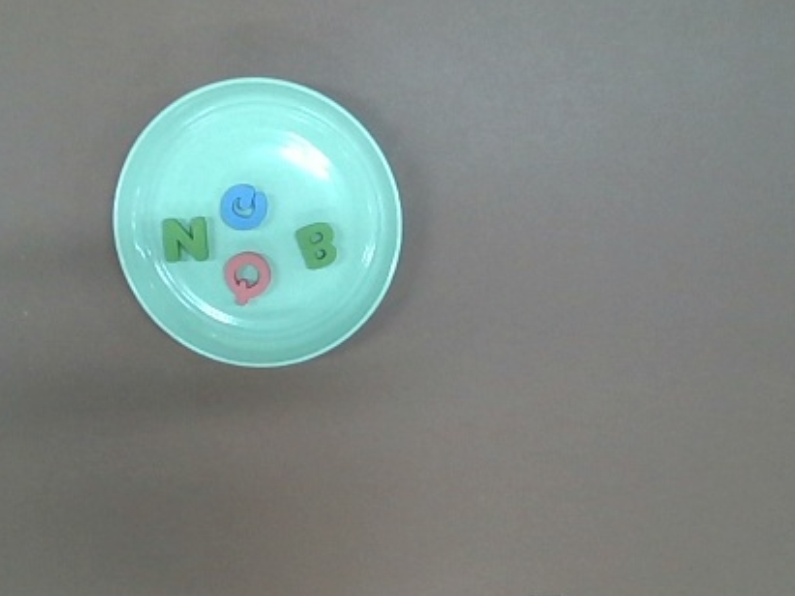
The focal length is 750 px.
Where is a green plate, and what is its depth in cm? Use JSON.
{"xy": [256, 217], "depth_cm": 53.2}
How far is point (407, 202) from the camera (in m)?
0.54
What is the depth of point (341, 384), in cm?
56.8
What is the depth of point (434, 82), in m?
0.52
